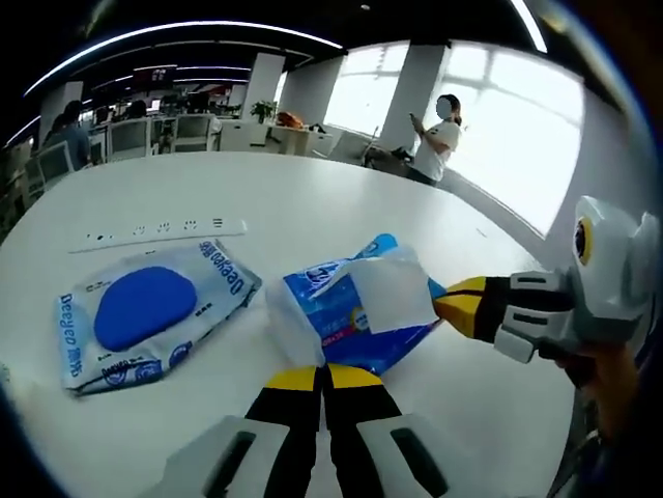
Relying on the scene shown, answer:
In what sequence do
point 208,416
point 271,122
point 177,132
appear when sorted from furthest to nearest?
point 271,122 > point 177,132 > point 208,416

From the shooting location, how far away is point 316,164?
0.76 meters

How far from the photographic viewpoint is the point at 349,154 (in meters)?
2.21

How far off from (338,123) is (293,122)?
1.24m

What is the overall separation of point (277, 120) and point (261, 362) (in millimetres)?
3386

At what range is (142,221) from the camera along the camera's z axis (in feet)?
0.81

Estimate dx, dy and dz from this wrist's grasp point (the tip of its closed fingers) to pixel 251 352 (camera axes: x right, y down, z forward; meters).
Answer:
(-0.061, 0.022, 0.036)

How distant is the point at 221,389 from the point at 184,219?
0.26m

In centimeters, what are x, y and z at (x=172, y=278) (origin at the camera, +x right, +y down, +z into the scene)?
(-15.1, 1.5, 17.3)

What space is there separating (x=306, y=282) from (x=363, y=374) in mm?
64

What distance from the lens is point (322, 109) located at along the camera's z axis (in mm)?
3657

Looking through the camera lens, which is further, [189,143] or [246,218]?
[189,143]

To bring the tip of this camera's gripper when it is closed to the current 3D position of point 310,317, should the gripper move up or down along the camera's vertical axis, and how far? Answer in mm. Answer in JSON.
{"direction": "up", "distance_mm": 21}

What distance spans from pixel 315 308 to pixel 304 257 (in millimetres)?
171

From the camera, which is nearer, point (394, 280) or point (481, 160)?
point (394, 280)

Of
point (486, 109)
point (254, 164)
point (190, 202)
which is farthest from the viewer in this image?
point (486, 109)

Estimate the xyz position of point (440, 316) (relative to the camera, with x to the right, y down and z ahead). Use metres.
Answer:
(0.088, 0.043, 0.154)

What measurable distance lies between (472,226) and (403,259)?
2.670 feet

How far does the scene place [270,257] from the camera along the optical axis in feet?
0.87

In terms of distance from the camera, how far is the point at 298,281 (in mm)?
135

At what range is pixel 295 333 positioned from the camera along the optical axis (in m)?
0.13

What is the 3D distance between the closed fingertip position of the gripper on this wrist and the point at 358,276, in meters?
0.05

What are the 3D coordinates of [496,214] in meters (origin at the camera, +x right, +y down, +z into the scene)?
(1.455, -0.419, 1.456)

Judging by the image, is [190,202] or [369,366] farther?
[190,202]

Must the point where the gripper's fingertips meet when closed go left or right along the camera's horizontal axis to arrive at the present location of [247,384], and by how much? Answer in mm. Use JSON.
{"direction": "left", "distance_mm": 59}

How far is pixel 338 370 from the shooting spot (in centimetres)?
9.8

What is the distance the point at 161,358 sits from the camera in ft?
0.39
